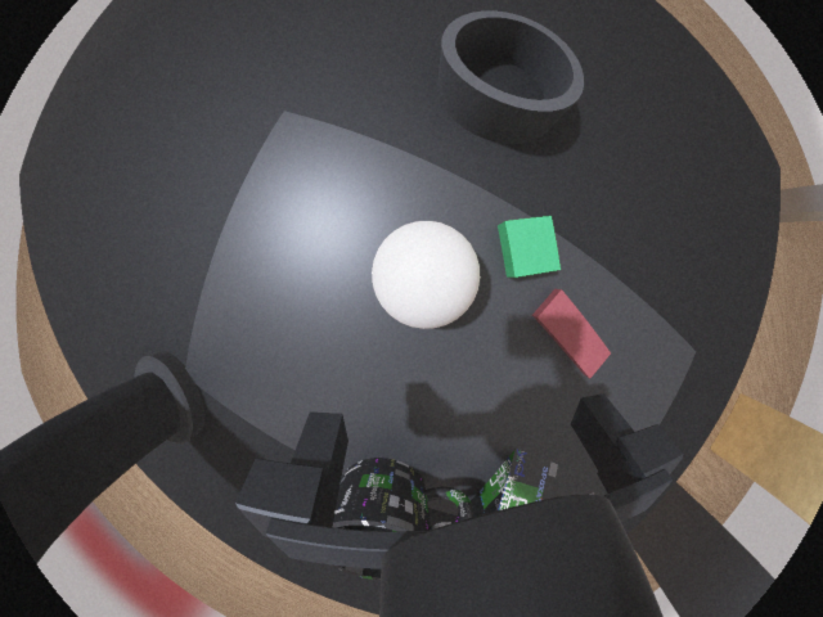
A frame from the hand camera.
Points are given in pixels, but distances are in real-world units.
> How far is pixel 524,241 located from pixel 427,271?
0.074 meters
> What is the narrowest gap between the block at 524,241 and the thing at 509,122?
0.057 meters
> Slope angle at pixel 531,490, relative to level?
44 degrees
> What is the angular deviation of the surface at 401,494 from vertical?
4 degrees
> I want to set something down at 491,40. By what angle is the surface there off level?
90 degrees
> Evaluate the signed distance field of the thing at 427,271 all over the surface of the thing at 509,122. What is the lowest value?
0.076 meters
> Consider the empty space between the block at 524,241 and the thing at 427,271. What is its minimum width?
0.025 meters
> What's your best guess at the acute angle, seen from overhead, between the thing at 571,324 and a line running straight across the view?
43 degrees
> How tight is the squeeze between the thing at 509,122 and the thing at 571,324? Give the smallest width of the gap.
0.104 meters
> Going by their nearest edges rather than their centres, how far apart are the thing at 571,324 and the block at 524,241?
0.014 meters
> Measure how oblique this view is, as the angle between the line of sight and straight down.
7 degrees
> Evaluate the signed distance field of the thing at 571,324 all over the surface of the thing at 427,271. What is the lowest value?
0.051 meters
